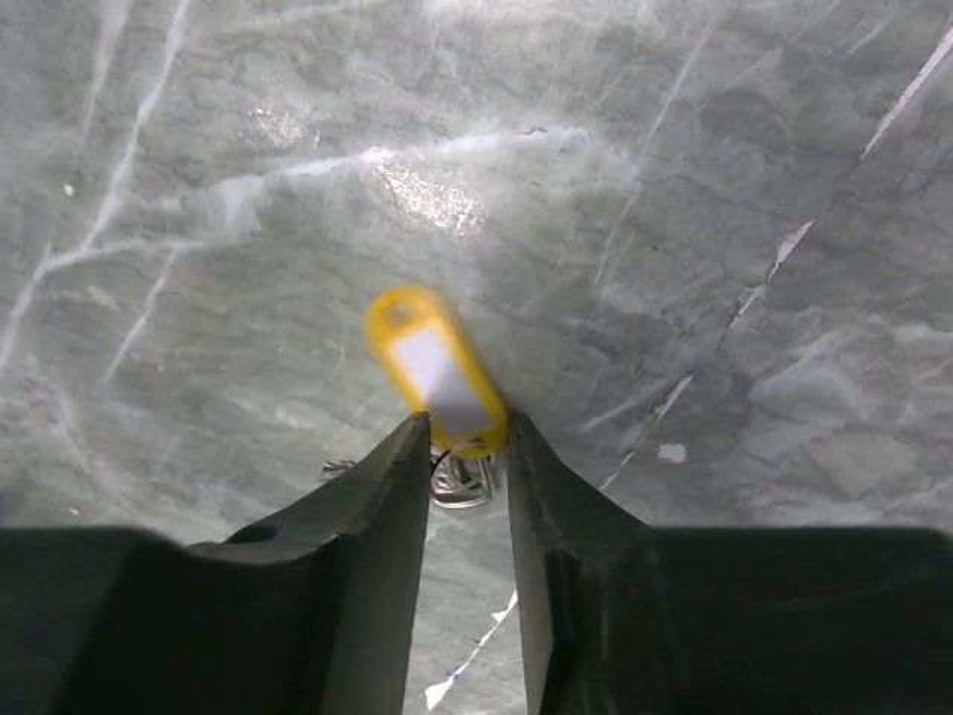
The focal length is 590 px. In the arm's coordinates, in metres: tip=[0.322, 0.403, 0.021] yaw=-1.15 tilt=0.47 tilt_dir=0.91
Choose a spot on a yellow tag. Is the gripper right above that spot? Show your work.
Yellow tag: pixel (414, 335)
Where the gripper would land: (467, 424)
Gap right in the image ≈ -0.014 m
Gap up in the image ≈ 0.024 m
Image right, in the arm's axes = (cos(yaw), sin(yaw)) = (cos(-1.15), sin(-1.15)) = (0.408, -0.913)
Image up, in the arm's axes = (-sin(yaw), cos(yaw)) = (0.913, 0.408)
Move = gap right * image right + gap up * image up = -0.014 * (0.408, -0.913) + 0.024 * (0.913, 0.408) = (0.016, 0.023) m
Goal = tip + move = (0.322, 0.403) + (0.016, 0.023) = (0.338, 0.426) m
Length of the move = sqrt(0.016^2 + 0.023^2) = 0.028 m
Lined up (within 0.02 m)? 0.028 >= 0.02, so no
